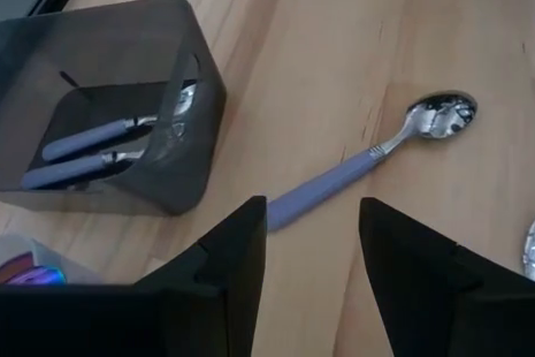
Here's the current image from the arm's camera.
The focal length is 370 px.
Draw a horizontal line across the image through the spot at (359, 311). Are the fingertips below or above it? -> above
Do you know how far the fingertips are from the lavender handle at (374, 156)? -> 14.5 cm
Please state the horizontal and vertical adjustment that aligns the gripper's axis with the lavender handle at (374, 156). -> 4.8 cm to the right; 3.0 cm down
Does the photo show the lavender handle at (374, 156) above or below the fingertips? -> above
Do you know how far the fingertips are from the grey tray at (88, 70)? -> 30.9 cm
